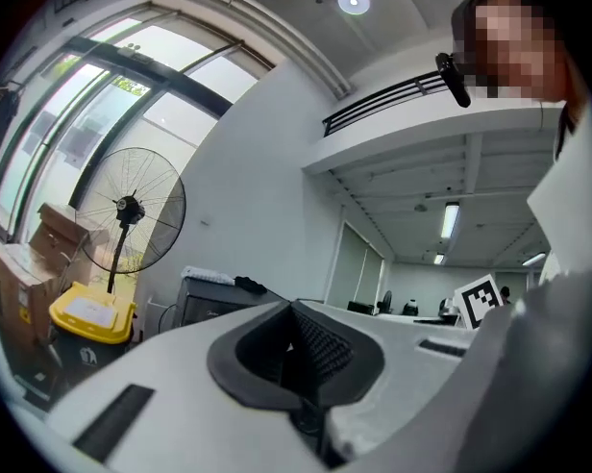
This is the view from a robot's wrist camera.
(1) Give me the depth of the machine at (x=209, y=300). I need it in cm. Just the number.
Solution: 47
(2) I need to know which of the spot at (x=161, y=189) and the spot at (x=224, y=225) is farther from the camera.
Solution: spot at (x=224, y=225)
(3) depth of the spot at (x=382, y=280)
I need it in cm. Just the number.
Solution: 472
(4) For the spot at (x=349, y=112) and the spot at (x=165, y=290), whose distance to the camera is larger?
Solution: spot at (x=349, y=112)
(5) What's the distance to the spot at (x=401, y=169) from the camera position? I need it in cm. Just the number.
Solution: 158
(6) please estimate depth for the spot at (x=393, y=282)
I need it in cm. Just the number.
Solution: 484
